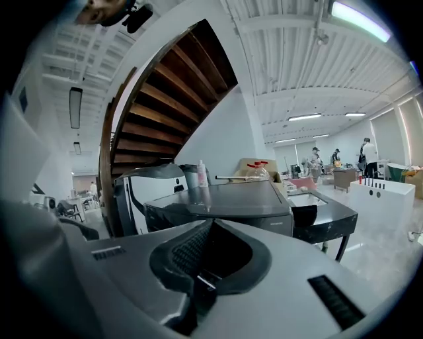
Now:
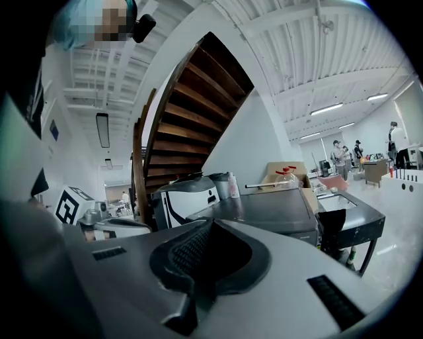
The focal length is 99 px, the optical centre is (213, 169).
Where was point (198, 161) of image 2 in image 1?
[171, 151]
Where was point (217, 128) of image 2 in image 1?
[194, 118]
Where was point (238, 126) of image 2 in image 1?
[216, 120]
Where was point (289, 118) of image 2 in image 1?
[267, 121]
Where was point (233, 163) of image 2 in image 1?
[206, 155]
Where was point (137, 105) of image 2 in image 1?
[114, 83]
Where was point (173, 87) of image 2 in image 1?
[154, 67]
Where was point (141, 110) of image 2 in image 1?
[117, 89]
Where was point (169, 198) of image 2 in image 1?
[131, 184]
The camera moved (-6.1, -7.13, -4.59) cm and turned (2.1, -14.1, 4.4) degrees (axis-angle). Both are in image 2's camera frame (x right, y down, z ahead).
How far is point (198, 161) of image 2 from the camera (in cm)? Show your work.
Same point in image 1: (171, 151)
Lens distortion: small
Corrected for the turn = (171, 151) rotated by (-2.1, 14.1, -4.4) degrees = (197, 158)
Shift in y = 158 − 161 = -3 px, too small to triangulate
Depth ≈ 216.5 cm
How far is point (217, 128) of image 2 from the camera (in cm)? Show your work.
Same point in image 1: (194, 118)
Lens distortion: too large to triangulate
Depth ≈ 178.1 cm
